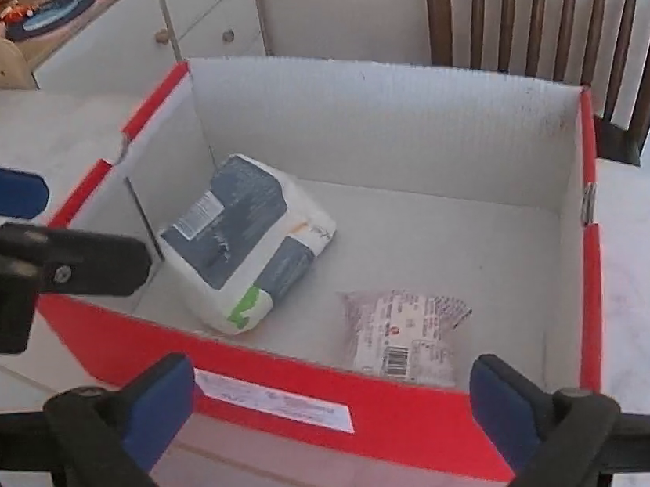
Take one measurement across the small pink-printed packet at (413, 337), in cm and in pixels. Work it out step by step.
Physical span ≈ 5.5 cm
Endpoints: (348, 329), (452, 343)
Apparent span = √((452 - 348)² + (343 - 329)²) = 105 px
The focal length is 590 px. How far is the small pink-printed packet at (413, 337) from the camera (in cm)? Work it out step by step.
Distance from the camera = focal length · physical span / apparent span = 590 · 5.5 / 105 = 30.9 cm
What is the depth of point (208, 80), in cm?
39.9
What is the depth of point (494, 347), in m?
0.33
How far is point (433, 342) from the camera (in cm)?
29.1
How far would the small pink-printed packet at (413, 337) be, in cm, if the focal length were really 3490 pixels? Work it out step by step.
Distance from the camera = focal length · physical span / apparent span = 3490 · 5.5 / 105 = 182.8 cm
